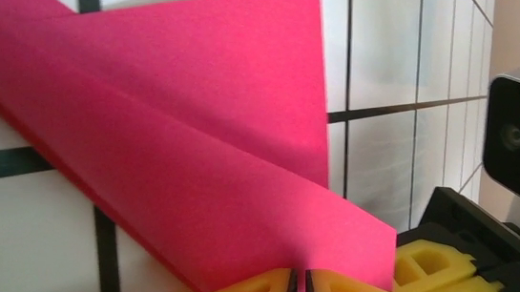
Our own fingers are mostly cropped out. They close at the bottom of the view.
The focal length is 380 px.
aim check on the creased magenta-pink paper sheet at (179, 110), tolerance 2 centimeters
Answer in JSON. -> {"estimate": false}
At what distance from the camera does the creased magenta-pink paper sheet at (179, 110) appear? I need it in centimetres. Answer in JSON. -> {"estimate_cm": 7.5}
